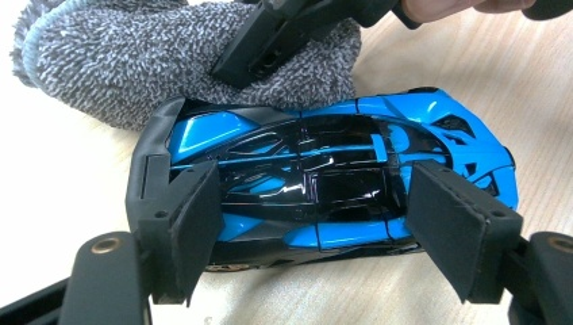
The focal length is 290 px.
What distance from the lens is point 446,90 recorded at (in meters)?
0.163

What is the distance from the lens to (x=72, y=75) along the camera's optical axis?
4.47 inches

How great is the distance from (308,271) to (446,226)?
0.062 m

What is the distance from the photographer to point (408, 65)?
172mm

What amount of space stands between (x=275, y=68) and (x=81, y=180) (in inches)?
4.23

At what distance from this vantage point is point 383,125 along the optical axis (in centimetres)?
12.3

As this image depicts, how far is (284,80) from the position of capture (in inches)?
4.72

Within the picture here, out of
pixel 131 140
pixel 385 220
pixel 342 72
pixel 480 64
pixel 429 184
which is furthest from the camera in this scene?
pixel 480 64

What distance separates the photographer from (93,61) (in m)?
0.113

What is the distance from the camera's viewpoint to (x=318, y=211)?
10.8cm

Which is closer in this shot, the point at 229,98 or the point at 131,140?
the point at 229,98

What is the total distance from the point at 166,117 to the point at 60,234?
73 millimetres

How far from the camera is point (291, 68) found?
11.8 centimetres

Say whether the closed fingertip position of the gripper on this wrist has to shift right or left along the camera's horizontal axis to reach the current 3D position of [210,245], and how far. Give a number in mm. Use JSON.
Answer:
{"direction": "left", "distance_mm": 31}

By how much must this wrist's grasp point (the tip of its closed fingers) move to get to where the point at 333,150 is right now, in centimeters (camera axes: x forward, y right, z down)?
(0.3, 0.9, -1.2)

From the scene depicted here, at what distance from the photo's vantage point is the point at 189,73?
120 mm

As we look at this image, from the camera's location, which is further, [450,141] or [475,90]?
[475,90]

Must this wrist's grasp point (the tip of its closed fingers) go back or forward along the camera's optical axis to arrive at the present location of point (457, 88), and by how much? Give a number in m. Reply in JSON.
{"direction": "forward", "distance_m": 0.049}

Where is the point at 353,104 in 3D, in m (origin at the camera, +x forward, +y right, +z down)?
(0.128, 0.029, -0.025)

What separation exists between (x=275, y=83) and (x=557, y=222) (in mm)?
136

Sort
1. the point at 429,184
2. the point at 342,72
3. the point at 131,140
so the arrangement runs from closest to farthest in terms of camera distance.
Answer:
the point at 429,184
the point at 342,72
the point at 131,140

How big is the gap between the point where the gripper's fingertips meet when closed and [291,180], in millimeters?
8

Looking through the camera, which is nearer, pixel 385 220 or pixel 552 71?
pixel 385 220

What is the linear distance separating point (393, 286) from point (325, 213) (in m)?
0.043

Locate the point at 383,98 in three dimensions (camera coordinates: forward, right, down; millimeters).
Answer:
(130, 43, -29)

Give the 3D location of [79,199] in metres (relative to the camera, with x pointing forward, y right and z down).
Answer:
(0.136, -0.097, 0.017)

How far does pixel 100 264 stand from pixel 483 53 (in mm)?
213
